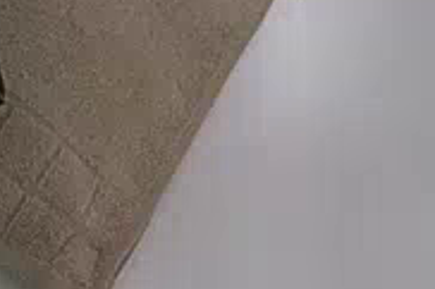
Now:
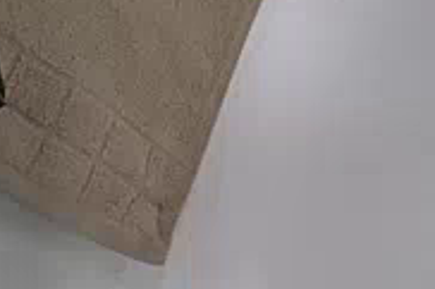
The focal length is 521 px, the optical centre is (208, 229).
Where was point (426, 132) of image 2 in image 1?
out of view
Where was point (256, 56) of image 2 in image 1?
[260, 59]
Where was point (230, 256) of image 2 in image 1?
[232, 270]
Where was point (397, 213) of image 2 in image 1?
[411, 223]
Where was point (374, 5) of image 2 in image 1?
[384, 7]
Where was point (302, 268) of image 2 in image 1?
[309, 282]
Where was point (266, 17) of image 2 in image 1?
[270, 20]
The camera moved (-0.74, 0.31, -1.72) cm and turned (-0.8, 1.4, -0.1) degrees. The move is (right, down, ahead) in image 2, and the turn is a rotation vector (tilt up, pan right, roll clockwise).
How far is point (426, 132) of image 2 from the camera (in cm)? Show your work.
Match in image 1: out of view, so can't triangulate
Estimated depth ≈ 47.4 cm
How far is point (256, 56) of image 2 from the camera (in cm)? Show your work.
Match in image 1: (260, 59)
Lens distortion: small
With the camera's turn undone = (260, 59) rotated by (0.8, -1.4, 0.1) degrees = (248, 51)
Disparity in x = 248 - 256 = -8 px, too small to triangulate
Estimated depth ≈ 36.4 cm
